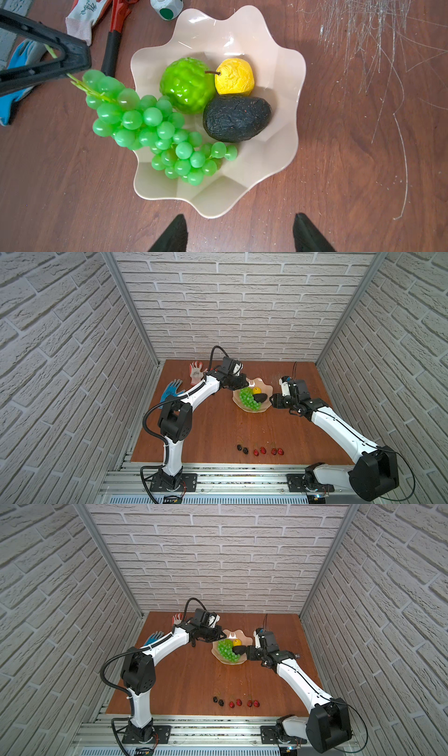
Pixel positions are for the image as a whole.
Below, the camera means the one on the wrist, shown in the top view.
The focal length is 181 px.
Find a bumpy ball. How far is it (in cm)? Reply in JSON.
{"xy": [187, 86], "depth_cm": 22.3}
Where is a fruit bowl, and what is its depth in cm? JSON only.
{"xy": [282, 145], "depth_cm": 19.4}
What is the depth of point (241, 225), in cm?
23.8
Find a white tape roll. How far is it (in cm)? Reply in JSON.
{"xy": [166, 0], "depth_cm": 33.1}
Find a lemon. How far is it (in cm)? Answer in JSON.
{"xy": [235, 76], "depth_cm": 22.6}
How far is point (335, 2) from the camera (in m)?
0.276
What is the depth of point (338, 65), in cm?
25.3
